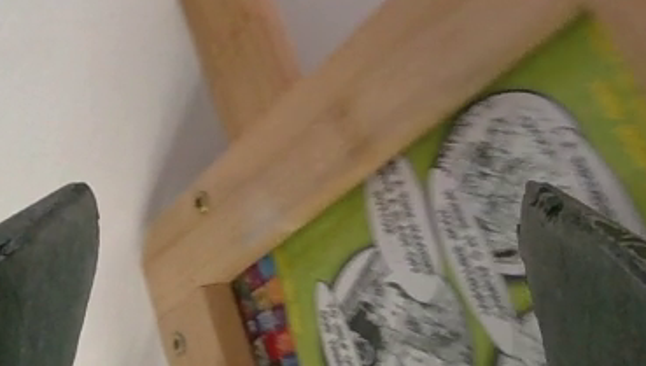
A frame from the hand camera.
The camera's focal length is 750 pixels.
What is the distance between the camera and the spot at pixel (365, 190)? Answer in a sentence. It's 20.3 cm away.
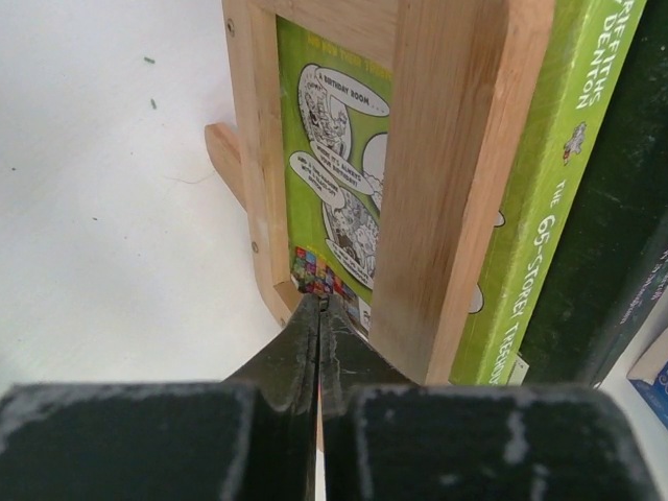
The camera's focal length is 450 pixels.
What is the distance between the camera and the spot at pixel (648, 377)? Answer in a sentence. It's 39.1 cm away.
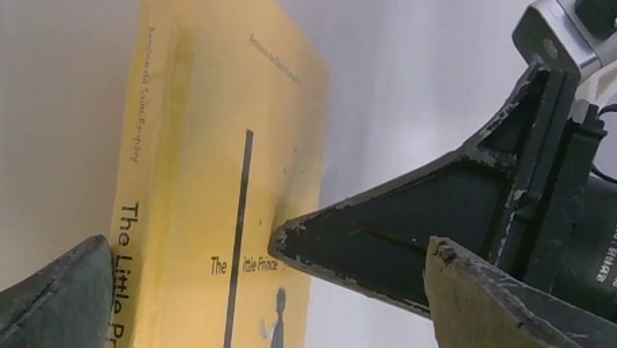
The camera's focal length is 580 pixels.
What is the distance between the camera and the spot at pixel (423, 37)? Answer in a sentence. It's 39.5 cm away.
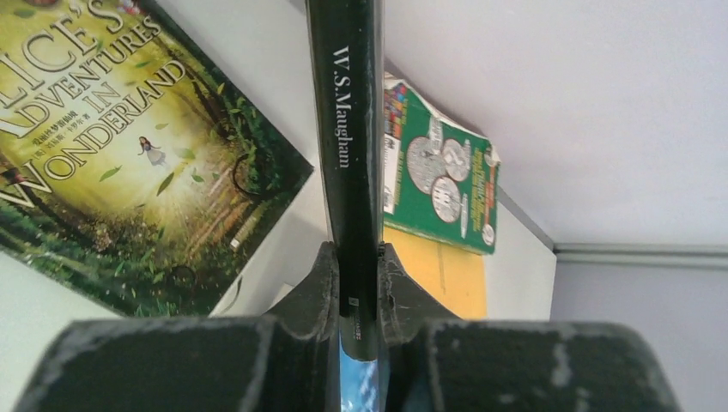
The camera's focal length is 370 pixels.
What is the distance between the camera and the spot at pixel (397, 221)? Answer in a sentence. It's 31.8 cm away.
